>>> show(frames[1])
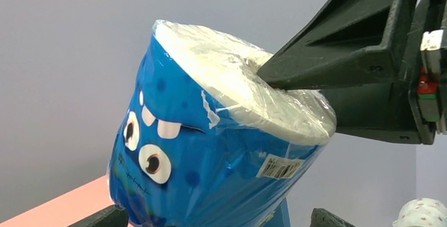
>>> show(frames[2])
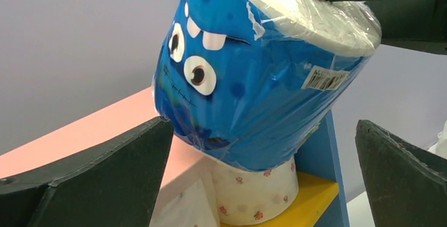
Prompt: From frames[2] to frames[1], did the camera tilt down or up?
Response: Up.

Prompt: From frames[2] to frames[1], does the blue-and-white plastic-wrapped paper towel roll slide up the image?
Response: No.

